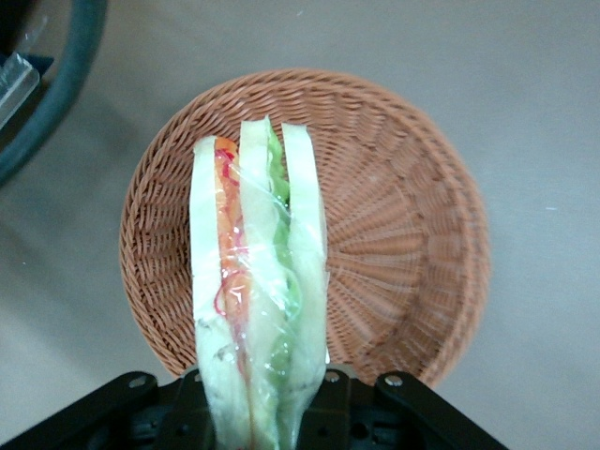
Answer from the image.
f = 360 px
From the viewpoint of this photo, the sandwich at [254, 309] is 10.6 centimeters away.
The depth of the basket at [404, 234] is 30.9 centimeters.
The camera sees the spot at pixel [365, 153] at a depth of 30.9 centimeters.
